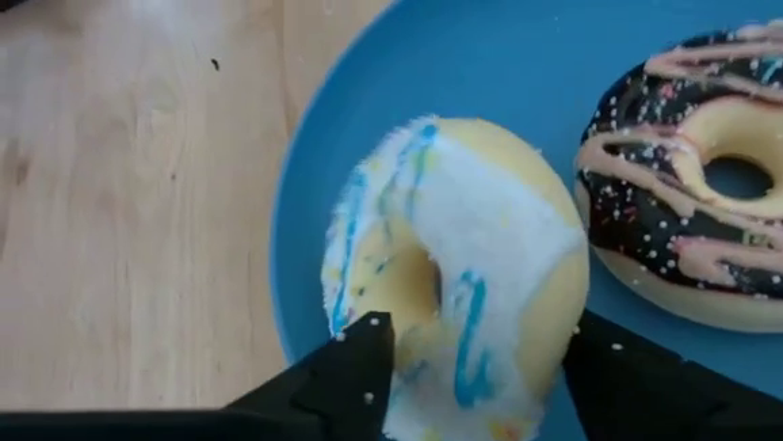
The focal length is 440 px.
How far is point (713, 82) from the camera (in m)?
0.112
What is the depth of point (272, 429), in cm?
4.3
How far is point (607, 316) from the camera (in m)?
0.125
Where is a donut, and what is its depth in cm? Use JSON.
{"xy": [455, 250], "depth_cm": 8.8}
